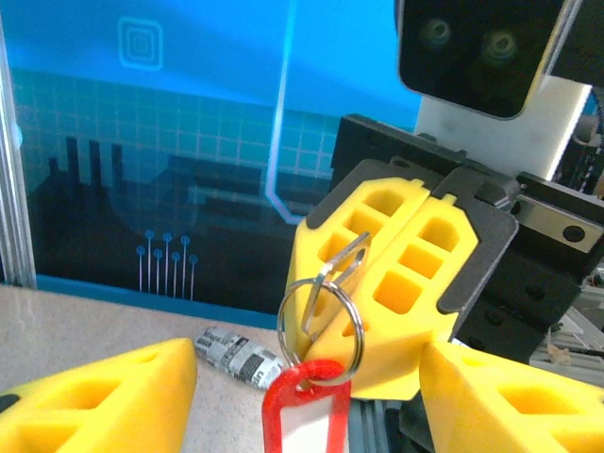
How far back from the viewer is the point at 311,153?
0.65 metres

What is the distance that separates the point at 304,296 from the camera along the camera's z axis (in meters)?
0.09

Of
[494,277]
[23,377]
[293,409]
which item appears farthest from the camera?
[23,377]

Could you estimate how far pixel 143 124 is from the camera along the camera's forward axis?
25.68 inches

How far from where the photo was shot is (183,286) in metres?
0.76

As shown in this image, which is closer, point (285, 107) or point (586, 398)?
point (586, 398)

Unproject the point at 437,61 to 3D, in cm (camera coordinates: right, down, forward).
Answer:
(4.1, -4.9, 10.9)

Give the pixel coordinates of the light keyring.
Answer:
(300, 382)

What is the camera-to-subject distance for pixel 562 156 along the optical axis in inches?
8.40

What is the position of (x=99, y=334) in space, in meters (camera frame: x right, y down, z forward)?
(-0.349, 0.187, 0.627)

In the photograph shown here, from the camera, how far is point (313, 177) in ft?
2.18

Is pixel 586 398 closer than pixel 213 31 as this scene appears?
Yes

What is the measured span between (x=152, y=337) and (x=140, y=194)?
26.6cm

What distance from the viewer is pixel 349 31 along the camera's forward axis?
57.5 centimetres

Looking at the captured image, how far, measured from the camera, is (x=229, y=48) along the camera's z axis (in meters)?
0.60

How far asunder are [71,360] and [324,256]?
61.9 centimetres

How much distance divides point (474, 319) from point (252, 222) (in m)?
0.59

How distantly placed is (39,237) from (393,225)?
861mm
